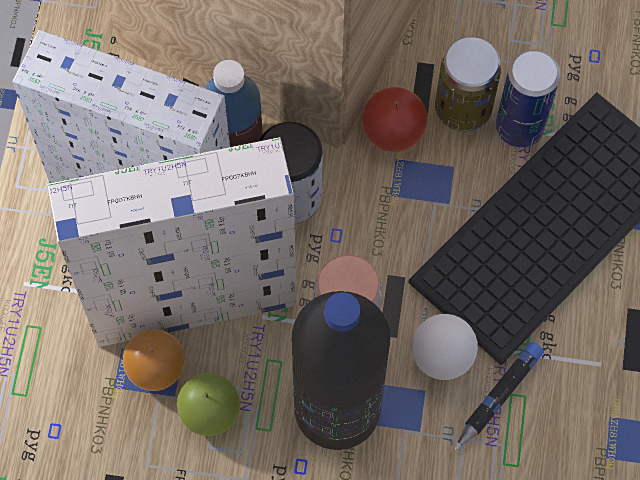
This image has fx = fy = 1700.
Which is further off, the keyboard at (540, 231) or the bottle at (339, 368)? The keyboard
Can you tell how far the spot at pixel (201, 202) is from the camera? Around 4.9 ft
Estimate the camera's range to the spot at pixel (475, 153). Around 6.0 ft
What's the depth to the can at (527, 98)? Around 5.7 ft
